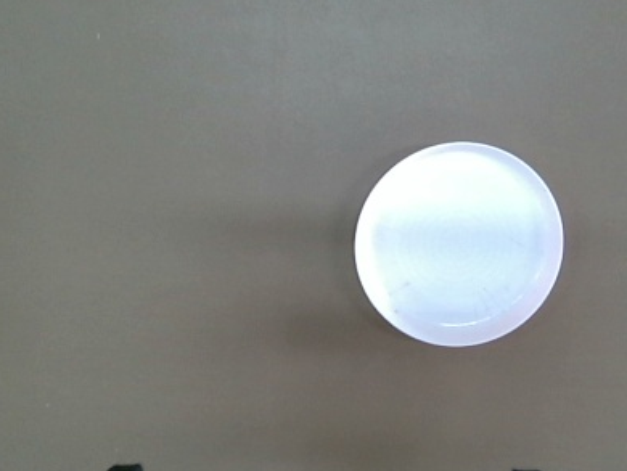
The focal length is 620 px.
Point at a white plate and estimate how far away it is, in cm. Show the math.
Location: (460, 224)
Edge pixels: (385, 318), (533, 170)
Apparent size = sqrt((533 - 385)**2 + (318 - 170)**2) = 209 px
Actual size ~ 18.5 cm
Depth = focal length * actual size / apparent size = 620 * 18.5 / 209 = 54.9 cm
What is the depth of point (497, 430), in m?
0.609
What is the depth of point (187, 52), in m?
0.533
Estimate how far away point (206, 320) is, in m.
0.583
